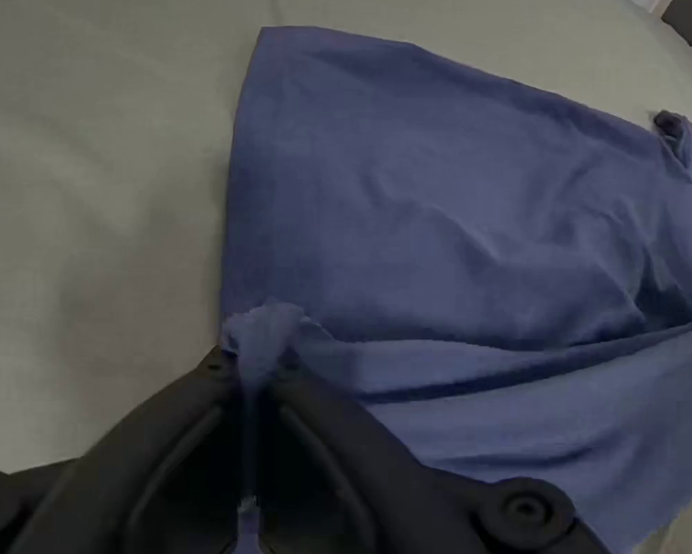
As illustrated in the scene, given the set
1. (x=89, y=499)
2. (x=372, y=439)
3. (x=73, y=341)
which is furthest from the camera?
(x=73, y=341)

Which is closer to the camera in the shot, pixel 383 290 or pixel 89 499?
pixel 89 499

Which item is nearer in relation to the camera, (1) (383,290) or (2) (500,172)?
(1) (383,290)

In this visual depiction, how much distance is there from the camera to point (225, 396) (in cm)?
8.7

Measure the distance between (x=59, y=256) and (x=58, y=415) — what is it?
0.215ft

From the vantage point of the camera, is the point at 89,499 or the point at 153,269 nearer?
the point at 89,499

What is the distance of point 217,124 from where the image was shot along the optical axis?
177 mm

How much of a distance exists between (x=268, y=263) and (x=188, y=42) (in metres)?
0.150

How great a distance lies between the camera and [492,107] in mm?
235

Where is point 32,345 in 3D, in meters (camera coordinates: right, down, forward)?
(-0.117, 0.034, 0.119)

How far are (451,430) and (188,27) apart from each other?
259 mm

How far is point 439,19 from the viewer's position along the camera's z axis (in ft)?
0.942

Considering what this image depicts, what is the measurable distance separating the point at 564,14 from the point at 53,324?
63.4 centimetres

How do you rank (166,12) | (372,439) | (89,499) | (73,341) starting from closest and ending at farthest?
(89,499)
(372,439)
(73,341)
(166,12)

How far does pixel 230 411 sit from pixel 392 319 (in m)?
0.092

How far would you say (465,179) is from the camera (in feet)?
0.681

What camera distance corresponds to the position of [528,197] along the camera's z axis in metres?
0.219

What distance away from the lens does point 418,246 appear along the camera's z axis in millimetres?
182

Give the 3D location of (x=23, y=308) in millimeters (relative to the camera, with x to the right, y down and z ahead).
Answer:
(-125, 21, 122)

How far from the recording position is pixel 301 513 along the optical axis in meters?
0.083

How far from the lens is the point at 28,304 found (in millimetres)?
123

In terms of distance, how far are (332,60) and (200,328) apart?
0.162 m

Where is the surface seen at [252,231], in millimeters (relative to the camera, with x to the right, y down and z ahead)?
(-39, -19, 163)
